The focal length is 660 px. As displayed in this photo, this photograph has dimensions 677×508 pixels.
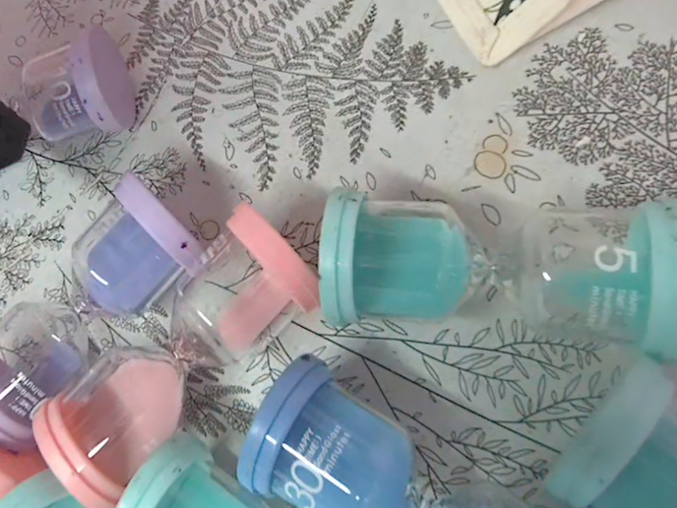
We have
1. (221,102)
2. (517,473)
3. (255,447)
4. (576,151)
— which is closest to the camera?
(255,447)

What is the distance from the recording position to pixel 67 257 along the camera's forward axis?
0.276 meters

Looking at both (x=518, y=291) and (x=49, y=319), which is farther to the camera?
(x=49, y=319)

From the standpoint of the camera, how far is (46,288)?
0.272m

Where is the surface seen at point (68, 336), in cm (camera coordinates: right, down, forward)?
(-11.2, 3.1, 25.8)

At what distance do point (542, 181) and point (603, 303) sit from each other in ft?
0.209

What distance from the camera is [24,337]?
0.265m

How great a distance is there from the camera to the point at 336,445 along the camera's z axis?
198mm

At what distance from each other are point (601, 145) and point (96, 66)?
0.193 m

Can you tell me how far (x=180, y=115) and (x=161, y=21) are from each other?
2.10 inches

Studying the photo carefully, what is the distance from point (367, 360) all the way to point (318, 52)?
126 mm

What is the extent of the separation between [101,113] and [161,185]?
0.127 ft

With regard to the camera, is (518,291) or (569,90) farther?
(569,90)

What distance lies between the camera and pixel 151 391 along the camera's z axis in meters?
0.224

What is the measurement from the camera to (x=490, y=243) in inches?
9.79

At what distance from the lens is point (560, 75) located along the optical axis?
0.865ft

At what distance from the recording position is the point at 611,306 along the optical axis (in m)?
0.200

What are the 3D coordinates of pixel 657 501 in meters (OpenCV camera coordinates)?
(0.075, 0.056, 0.186)

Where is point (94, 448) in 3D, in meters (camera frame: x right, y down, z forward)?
(-0.081, 0.059, 0.209)

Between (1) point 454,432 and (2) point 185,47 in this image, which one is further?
(2) point 185,47

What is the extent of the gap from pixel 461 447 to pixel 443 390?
17mm

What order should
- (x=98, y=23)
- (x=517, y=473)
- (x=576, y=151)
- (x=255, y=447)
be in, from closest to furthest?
1. (x=255, y=447)
2. (x=517, y=473)
3. (x=576, y=151)
4. (x=98, y=23)

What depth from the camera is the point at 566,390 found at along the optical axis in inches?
9.04
